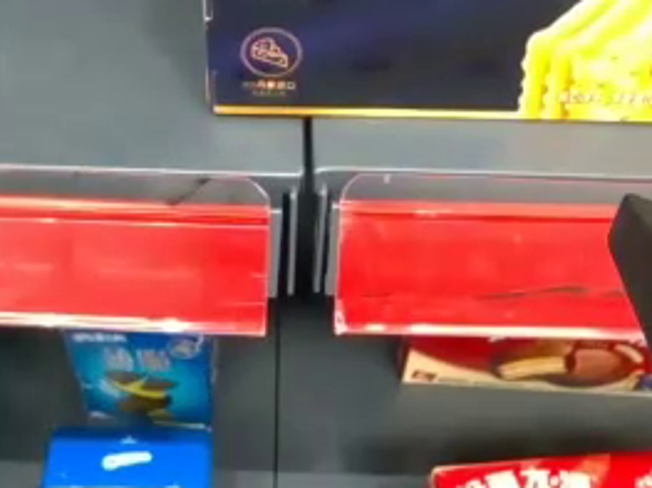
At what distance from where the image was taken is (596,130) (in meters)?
0.25

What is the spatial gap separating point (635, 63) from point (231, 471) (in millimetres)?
466

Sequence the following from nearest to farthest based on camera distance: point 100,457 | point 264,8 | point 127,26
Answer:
point 264,8 → point 127,26 → point 100,457

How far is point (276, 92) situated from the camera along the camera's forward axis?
9.41 inches

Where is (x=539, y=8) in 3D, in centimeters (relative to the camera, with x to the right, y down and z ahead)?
(5.6, -6.2, 22.0)

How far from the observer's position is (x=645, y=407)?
0.66 metres

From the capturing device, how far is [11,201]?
228 millimetres

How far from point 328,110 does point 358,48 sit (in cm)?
2.3

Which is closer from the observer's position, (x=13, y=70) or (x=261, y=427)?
(x=13, y=70)

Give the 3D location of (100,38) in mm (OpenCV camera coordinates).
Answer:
(-76, -69, 266)

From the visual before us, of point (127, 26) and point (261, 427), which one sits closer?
point (127, 26)

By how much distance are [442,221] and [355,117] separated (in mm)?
43

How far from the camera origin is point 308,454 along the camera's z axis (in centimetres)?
62.4

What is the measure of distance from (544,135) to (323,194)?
0.07 meters

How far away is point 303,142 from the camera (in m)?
0.24

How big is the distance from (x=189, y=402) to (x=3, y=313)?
36.2 cm

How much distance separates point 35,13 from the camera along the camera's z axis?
273 mm

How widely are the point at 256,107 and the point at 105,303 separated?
0.244 feet

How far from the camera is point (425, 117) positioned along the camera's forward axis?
0.816ft

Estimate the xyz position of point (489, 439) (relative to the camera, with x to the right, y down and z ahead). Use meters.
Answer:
(0.125, 0.152, 0.640)

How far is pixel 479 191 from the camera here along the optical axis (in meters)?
0.24

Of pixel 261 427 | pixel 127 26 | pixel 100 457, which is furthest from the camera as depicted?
pixel 261 427

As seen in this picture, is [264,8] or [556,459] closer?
[264,8]
